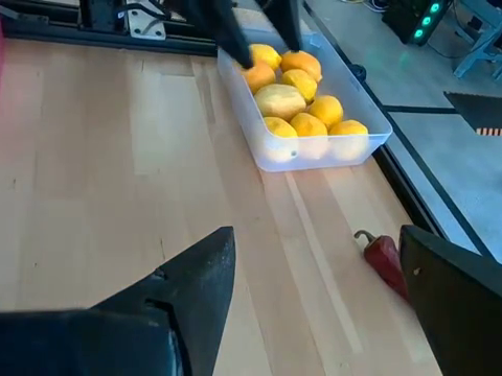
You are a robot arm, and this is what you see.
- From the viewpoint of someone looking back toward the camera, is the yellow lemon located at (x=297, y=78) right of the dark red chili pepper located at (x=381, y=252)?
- Yes.
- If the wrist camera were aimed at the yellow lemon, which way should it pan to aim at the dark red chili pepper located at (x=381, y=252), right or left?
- Right.
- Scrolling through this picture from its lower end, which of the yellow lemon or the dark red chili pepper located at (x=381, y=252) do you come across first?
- The dark red chili pepper.
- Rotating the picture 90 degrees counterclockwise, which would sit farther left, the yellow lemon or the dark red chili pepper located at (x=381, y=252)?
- The yellow lemon.
